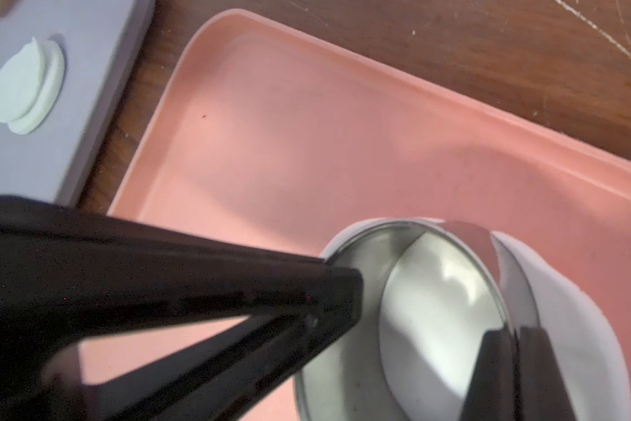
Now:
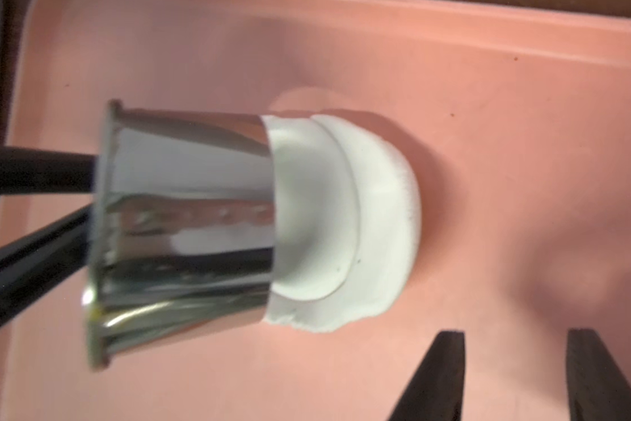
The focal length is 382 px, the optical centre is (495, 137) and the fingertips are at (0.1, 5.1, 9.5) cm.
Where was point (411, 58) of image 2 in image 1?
[629, 222]
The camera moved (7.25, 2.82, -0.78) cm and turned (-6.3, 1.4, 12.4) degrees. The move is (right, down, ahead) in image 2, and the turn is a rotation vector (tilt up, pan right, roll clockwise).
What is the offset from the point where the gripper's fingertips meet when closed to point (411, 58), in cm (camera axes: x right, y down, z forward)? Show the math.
Same point in image 1: (629, 222)
Lens distortion: small
Corrected for the turn = (629, 222) rotated by (6.3, -1.4, -12.4) degrees = (627, 150)
Disparity in x = 627 − 411 = 216 px
Pixels from centre = 627 − 495 = 132 px
Depth = (focal length × move right − pixels from centre × move ahead) / disparity = (382 × 7.25 − 132 × (-0.78)) / 216 = (2769.5 − (-102.96)) / 216 = 2872.46 / 216 = 13.3 cm
Right of the camera ≈ -2.9 cm
Down from the camera ≈ -2.6 cm
Offset = (right, down, depth) − fingertips = (-2.9, -2.6, 13.3) − (0.1, 5.1, 9.5) = (-3.0, -7.7, 3.8) cm
Between the fingers? no
